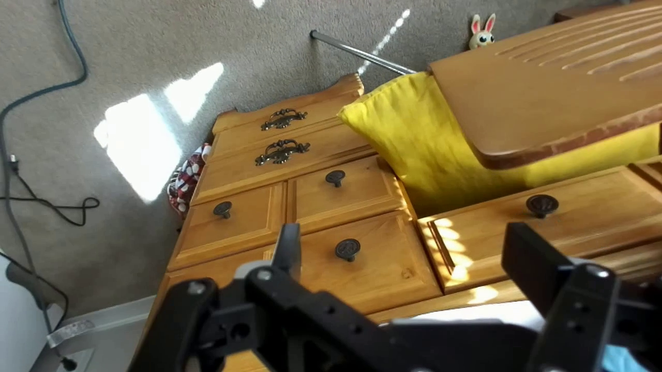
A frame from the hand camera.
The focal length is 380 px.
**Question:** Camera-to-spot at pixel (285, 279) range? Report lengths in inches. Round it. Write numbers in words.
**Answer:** Four inches

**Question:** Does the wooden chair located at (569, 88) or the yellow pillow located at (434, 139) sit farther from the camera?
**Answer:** The yellow pillow

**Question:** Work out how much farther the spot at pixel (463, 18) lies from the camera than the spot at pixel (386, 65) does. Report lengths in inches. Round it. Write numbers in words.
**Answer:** Eight inches

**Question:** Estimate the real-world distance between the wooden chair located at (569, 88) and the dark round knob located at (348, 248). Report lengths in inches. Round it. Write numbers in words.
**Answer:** Eleven inches

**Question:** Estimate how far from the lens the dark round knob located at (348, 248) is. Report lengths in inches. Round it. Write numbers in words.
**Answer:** Eighteen inches

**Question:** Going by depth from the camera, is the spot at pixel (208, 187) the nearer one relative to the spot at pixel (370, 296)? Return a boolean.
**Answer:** False

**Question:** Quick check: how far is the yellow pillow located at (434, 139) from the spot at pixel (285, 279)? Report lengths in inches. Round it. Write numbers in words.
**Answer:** Eighteen inches

